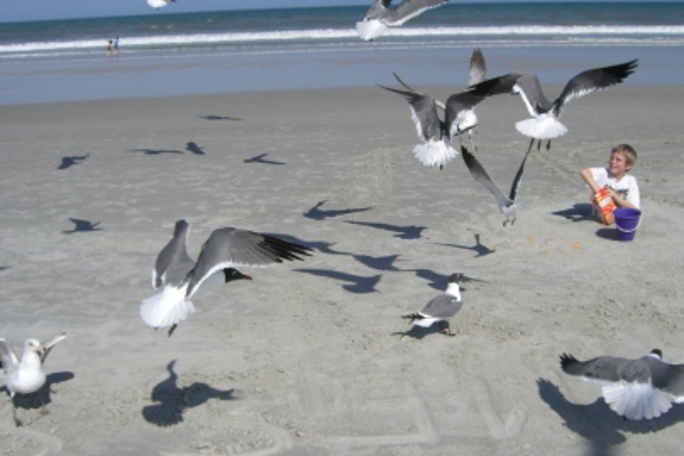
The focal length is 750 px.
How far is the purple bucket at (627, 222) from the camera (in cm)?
619.9
